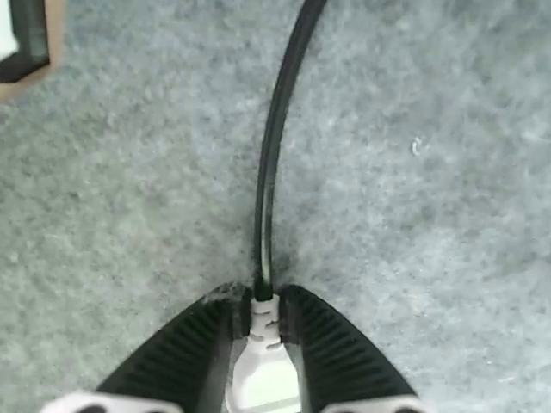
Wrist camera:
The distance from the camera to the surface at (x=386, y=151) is 12 centimeters.
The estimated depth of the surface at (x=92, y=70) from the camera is 11 centimeters.
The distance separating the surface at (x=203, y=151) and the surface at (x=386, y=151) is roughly 6 centimeters.
